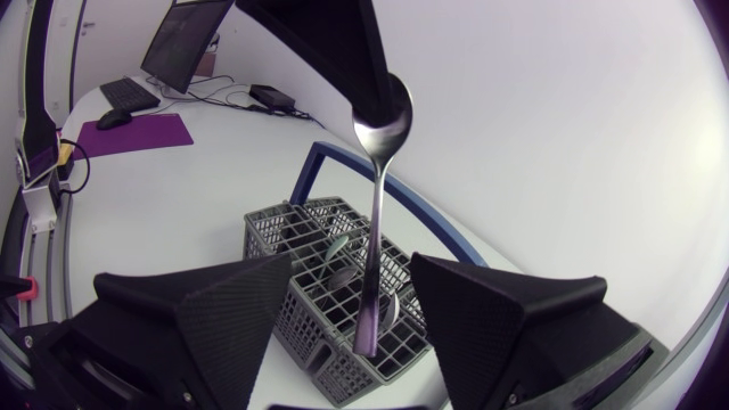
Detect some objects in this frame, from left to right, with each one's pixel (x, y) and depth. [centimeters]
- black computer monitor: [182, 37]; 71.6 cm
- gray plastic cutlery basket: [314, 325]; 20.9 cm

